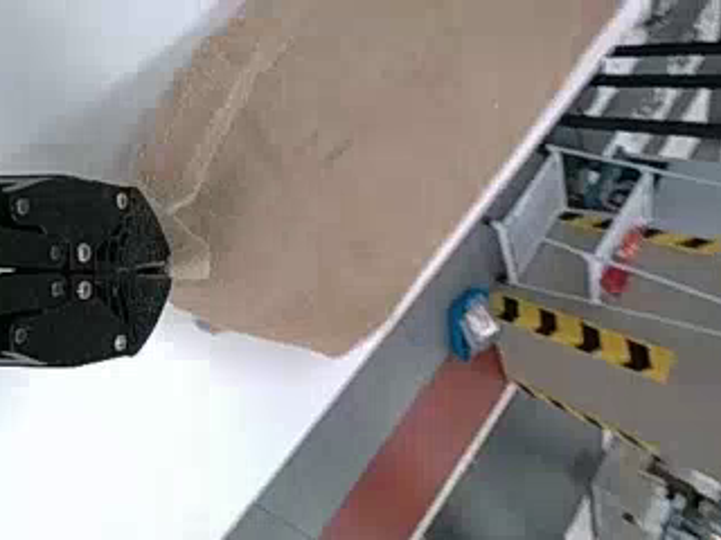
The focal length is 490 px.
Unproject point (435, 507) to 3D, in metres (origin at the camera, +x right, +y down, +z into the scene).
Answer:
(0.419, 1.334, 2.762)

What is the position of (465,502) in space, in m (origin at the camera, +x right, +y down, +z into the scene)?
(0.648, 1.454, 3.077)

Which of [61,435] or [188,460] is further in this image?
[188,460]

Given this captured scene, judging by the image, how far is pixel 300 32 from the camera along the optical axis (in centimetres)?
30.6

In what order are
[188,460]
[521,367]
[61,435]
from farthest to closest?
1. [521,367]
2. [188,460]
3. [61,435]

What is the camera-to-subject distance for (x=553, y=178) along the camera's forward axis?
2413 mm

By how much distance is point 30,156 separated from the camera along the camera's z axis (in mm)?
232

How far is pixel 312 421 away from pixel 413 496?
232.3cm

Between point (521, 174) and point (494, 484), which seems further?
point (494, 484)

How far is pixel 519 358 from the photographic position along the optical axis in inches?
104.30

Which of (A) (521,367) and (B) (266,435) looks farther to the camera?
(A) (521,367)

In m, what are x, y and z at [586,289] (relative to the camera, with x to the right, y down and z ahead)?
(1.016, 0.086, 2.252)

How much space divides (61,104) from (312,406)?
1.015 feet

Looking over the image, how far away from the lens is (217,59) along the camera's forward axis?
10.89 inches

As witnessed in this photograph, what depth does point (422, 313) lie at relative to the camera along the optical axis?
2051 mm

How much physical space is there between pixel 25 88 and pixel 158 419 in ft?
0.71

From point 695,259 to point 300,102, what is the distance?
239.1cm

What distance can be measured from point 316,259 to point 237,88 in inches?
5.49

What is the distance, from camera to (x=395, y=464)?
227.3cm

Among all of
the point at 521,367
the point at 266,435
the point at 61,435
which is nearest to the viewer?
the point at 61,435

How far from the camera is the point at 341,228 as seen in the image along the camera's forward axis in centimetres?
38.5

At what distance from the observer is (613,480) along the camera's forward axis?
19.807 feet

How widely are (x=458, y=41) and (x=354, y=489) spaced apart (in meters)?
2.00
